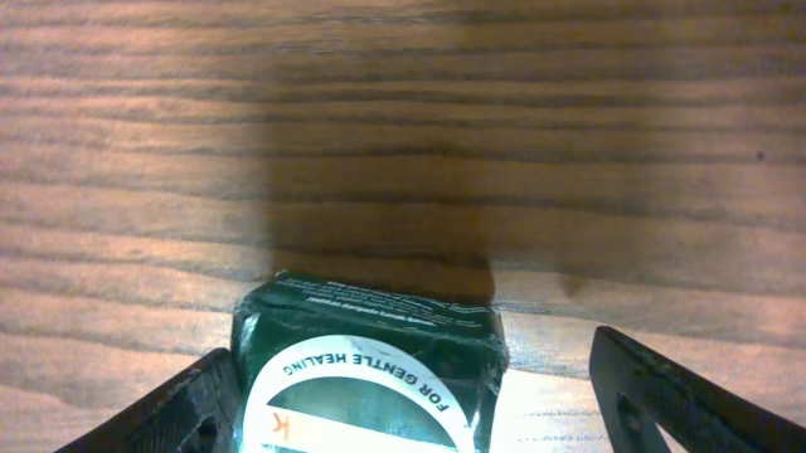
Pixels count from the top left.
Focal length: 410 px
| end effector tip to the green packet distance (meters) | 0.016 |
